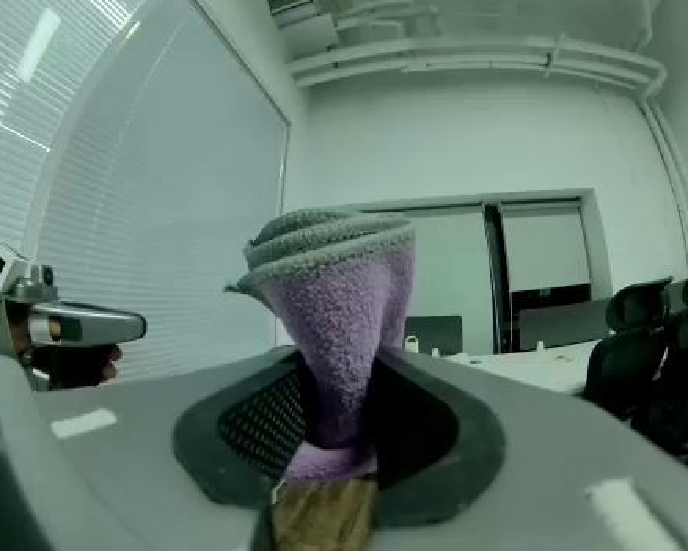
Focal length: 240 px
camera range to the purple cloth at (332, 294): 4 in.
larger camera distance the spot at (261, 127) or the spot at (179, 382): The spot at (261, 127).
spatial distance the spot at (261, 127) to the purple cloth at (332, 294): 60 in.
far object the spot at (376, 203) vs the spot at (316, 272): The spot at (376, 203).
3D dist the spot at (376, 203) to the spot at (159, 291): 54 in.
